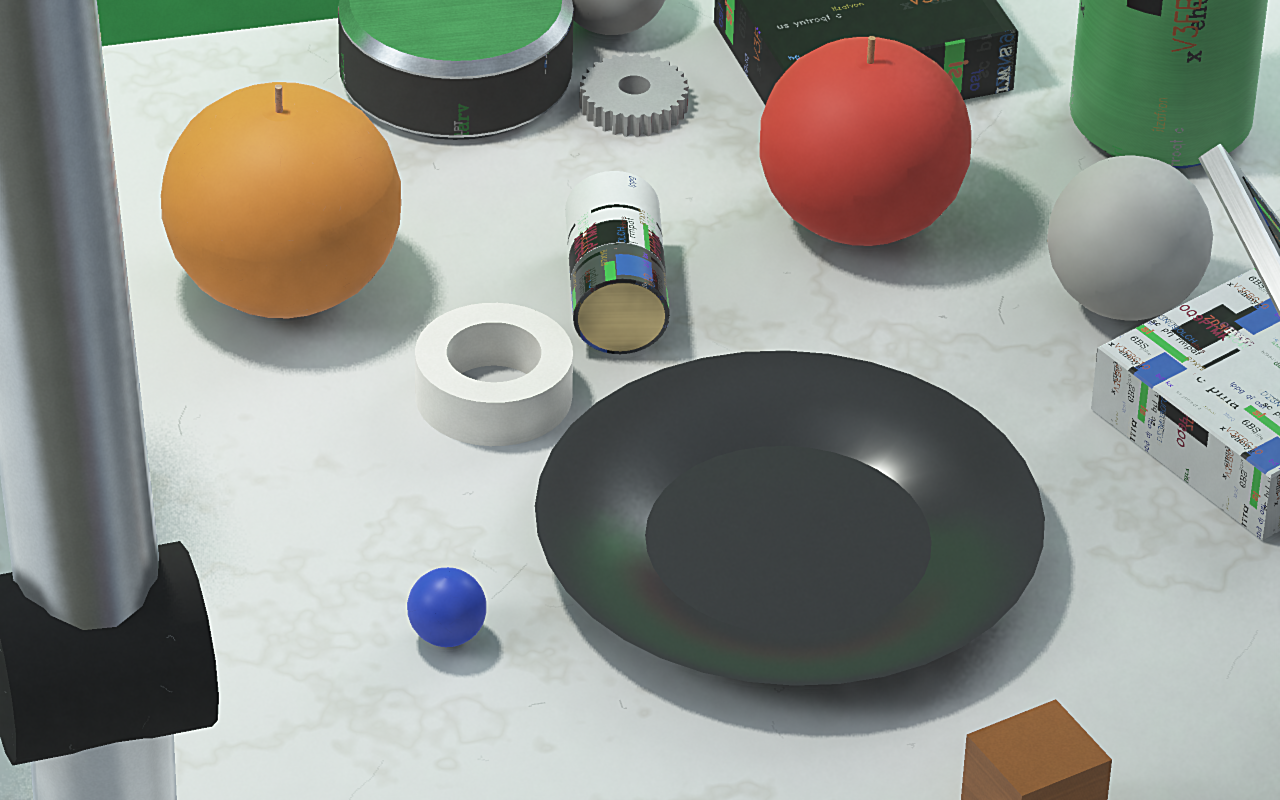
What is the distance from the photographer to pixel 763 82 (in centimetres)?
187.2

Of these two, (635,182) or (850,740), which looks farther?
(635,182)

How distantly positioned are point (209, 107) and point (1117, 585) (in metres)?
0.350

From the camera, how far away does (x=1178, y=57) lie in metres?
1.814

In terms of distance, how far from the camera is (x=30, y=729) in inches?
56.21

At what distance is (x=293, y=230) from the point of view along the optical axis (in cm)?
172.6

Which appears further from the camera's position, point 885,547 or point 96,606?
point 885,547

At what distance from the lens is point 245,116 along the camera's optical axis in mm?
1739

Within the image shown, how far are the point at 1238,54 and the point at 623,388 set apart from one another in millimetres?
265

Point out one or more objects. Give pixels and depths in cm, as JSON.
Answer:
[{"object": "box", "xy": [1205, 397], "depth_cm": 170.9}, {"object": "can", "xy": [455, 62], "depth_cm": 183.4}]

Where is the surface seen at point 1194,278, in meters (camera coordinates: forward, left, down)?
(1.762, -0.189, -0.041)

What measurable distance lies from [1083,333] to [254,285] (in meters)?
0.286

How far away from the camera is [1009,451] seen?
1705 mm

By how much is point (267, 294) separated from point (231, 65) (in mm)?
173

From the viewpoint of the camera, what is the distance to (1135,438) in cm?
173.2

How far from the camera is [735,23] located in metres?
1.889

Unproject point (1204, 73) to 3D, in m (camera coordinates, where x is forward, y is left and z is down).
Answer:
(1.819, -0.199, -0.115)
